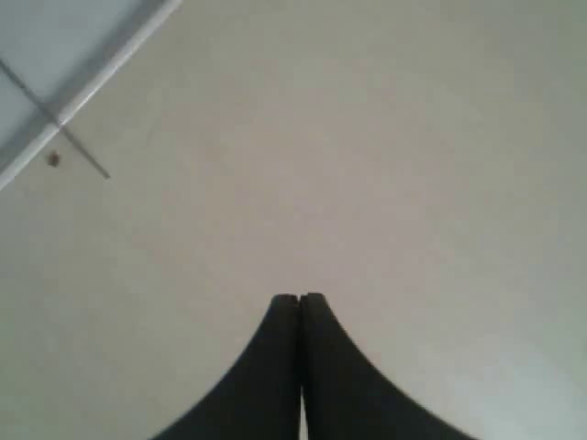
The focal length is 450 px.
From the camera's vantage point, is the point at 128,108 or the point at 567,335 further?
the point at 567,335

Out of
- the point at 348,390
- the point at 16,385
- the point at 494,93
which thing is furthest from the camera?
the point at 494,93

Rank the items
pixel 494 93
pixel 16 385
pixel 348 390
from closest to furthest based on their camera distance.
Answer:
1. pixel 348 390
2. pixel 16 385
3. pixel 494 93

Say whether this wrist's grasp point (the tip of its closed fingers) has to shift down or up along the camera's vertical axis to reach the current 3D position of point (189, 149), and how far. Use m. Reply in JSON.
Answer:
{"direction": "up", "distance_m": 0.068}

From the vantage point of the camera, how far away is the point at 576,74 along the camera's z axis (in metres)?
0.347

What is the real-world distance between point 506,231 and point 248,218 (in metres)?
0.190

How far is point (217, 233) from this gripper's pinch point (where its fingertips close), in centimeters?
18.9

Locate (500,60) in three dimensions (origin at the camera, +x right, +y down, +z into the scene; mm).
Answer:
(154, -105, 337)

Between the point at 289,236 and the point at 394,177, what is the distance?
0.283 ft

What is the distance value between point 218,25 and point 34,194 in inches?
6.27

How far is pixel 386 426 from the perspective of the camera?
0.062 meters

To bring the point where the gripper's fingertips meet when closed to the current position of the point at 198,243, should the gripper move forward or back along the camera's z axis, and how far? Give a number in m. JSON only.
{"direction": "forward", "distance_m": 0.179}

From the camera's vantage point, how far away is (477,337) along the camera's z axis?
1.086ft

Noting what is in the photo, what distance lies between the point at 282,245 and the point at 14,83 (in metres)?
0.194

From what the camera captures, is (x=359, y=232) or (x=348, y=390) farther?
(x=359, y=232)

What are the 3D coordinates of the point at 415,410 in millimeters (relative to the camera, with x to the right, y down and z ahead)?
(18, 31, 67)

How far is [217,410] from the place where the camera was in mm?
69

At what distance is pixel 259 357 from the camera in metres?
0.086

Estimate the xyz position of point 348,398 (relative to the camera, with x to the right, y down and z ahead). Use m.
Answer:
(0.009, 0.031, 0.071)

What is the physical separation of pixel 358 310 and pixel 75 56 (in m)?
0.248

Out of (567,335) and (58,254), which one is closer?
(58,254)

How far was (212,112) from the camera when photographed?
0.985 ft

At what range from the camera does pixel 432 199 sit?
1.069 feet

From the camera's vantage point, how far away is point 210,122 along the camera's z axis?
300 mm

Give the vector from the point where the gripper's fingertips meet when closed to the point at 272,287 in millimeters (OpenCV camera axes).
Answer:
(-15, 25, 188)

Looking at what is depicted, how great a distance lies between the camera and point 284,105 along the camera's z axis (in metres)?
0.309

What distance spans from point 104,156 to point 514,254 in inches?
11.59
